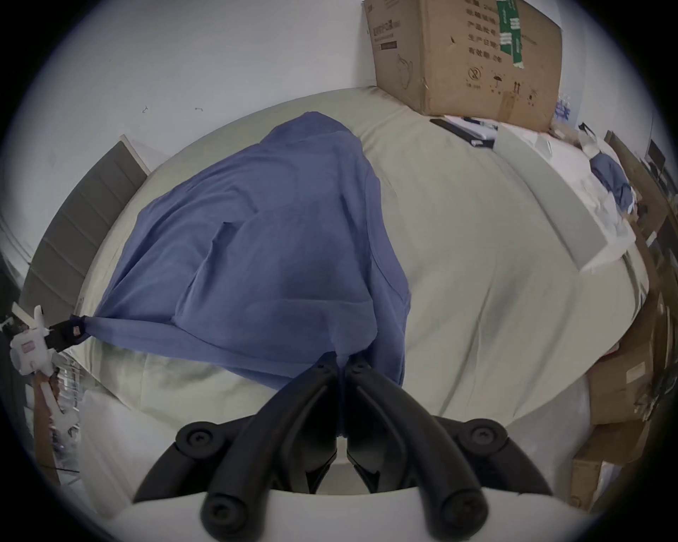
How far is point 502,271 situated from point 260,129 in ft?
2.265

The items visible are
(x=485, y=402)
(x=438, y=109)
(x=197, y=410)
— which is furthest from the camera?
(x=438, y=109)

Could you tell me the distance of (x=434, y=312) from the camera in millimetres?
151

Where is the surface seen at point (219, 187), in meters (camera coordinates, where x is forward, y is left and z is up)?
(0.288, 0.205, 0.145)

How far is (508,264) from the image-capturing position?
0.157 meters

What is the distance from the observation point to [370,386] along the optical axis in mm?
71

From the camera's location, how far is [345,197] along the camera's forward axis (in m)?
0.223

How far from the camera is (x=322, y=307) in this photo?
153mm

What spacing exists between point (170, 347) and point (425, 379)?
241 mm

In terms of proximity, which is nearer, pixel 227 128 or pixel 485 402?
pixel 485 402

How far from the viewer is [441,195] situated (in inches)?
8.58

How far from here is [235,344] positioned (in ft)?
0.504

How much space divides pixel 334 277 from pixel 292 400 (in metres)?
0.116

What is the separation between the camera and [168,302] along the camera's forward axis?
0.632 ft

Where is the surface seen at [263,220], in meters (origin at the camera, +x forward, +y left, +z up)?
(0.229, 0.091, 0.062)

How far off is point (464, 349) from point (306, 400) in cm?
12.9

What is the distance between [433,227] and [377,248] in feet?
0.237

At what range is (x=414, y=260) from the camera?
0.585 ft

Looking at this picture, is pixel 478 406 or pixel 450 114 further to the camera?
pixel 450 114

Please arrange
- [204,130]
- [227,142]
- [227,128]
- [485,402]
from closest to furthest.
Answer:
[485,402], [227,142], [227,128], [204,130]

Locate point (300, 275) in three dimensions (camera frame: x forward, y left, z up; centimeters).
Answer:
(18.0, 3.5, -0.4)

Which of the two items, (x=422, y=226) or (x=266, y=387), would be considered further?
(x=422, y=226)

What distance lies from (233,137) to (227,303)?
0.644 meters
